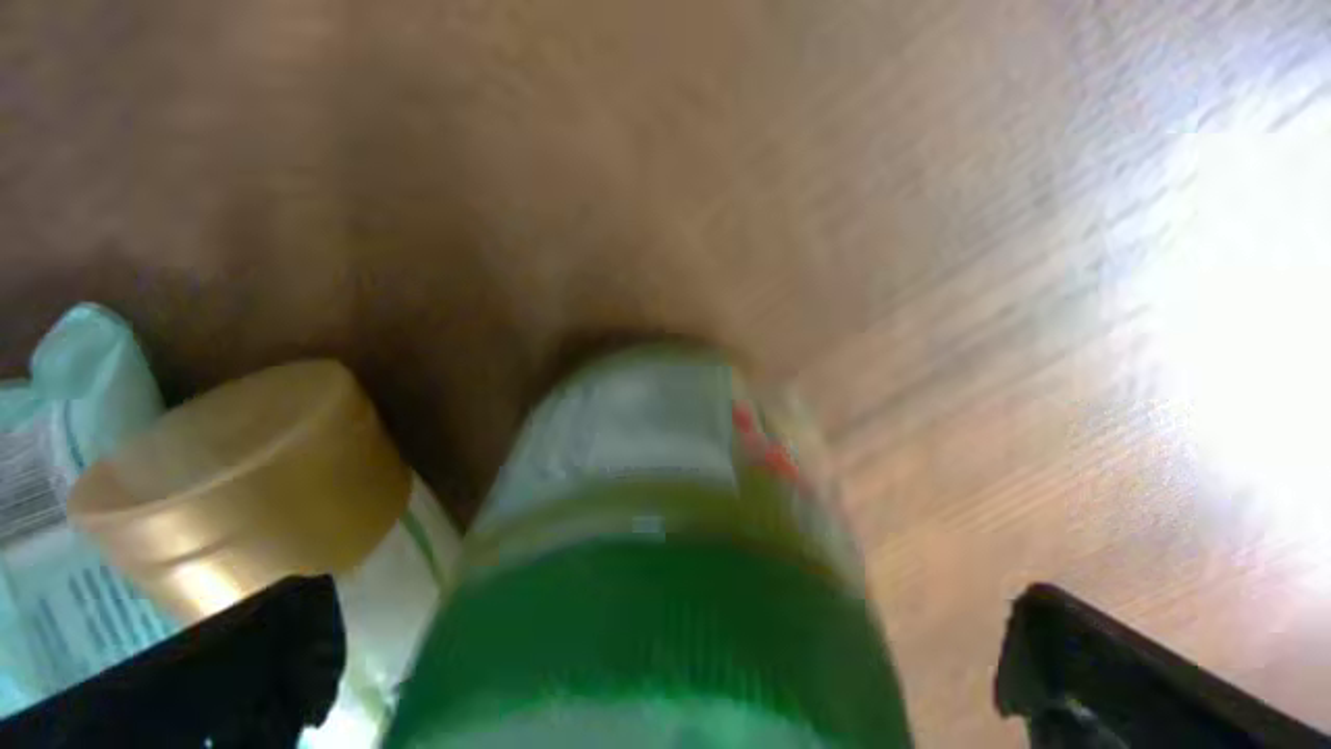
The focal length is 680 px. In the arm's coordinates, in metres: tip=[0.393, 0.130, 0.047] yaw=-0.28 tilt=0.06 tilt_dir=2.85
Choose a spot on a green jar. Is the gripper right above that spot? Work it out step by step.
Green jar: at (656, 562)
Spot straight below the gripper: (675, 428)
Offset right in the image ~ 0.000 m
Offset up in the image ~ 0.016 m (as if seen from straight overhead; perspective puts the point's pixel below the landing spot)
Image right, in the arm's axes = (cos(yaw), sin(yaw)) = (cos(-0.28), sin(-0.28)) = (0.961, -0.276)
Image up, in the arm's axes = (-sin(yaw), cos(yaw)) = (0.276, 0.961)
Move = offset right * image right + offset up * image up = 0.000 * (0.961, -0.276) + 0.016 * (0.276, 0.961) = (0.004, 0.015) m
Goal = tip + move = (0.393, 0.130) + (0.004, 0.015) = (0.397, 0.145) m
Distance to move = sqrt(0.004**2 + 0.015**2) = 0.016 m
Lined up (within 0.02 m)? 0.016 < 0.02, so yes
